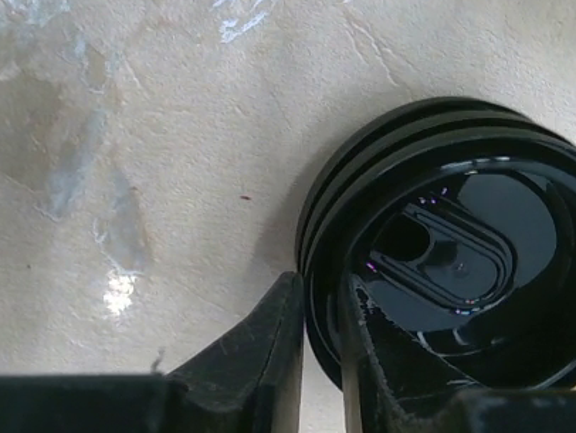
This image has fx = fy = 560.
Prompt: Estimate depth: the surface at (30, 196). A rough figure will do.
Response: approx. 16 cm

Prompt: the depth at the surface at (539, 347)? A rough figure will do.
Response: approx. 16 cm

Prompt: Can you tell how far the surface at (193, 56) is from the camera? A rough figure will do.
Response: approx. 16 cm

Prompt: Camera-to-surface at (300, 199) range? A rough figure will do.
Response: approx. 18 cm

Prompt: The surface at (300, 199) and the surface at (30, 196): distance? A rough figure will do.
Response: approx. 8 cm

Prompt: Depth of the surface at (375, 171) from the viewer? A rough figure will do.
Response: approx. 14 cm

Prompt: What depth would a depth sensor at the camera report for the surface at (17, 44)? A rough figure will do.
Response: approx. 15 cm

